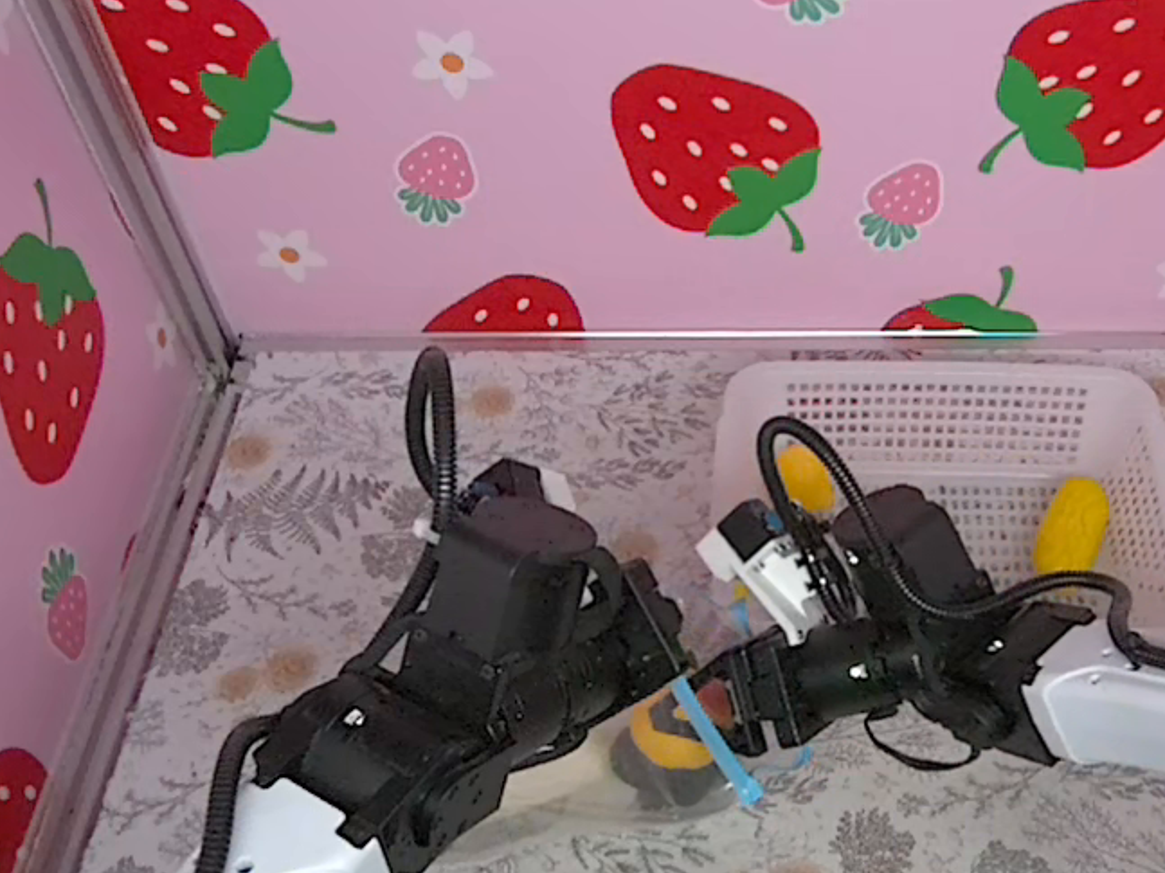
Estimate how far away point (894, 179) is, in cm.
114.4
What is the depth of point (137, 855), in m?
0.922
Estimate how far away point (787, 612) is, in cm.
80.4
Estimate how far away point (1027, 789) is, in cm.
95.4
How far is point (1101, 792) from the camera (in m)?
0.954
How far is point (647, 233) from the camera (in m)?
1.179
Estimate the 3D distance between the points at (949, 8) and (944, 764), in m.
0.584
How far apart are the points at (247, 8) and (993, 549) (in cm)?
72.9
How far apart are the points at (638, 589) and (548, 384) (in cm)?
57.5
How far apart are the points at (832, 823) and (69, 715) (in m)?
0.612
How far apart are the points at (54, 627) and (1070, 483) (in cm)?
81.7
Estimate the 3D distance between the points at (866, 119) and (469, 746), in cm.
71.8
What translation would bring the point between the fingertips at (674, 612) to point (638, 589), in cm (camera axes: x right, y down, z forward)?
-1.0, -2.4, -10.9
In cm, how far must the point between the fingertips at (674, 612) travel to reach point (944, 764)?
18.7
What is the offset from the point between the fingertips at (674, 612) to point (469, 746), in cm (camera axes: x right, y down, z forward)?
-6.8, 3.0, -23.6
